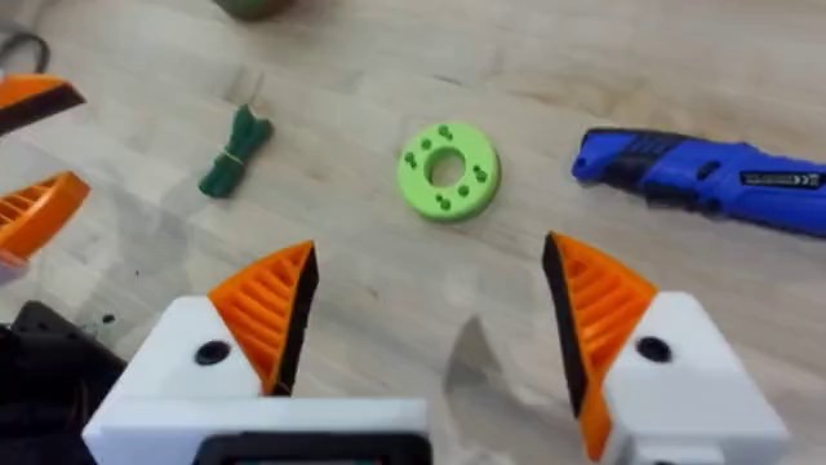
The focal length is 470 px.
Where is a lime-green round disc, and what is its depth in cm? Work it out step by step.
Location: (454, 202)
Edges: (400, 188), (496, 156)
Size in the image = √((496 − 400)² + (188 − 156)²) = 101 px
Actual size ≈ 8.7 cm
Distance from the camera = focal length × actual size ÷ size in the image = 470 × 8.7 ÷ 101 = 40.5 cm
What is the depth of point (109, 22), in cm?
64.0
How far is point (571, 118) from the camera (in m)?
0.409
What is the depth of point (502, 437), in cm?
35.5
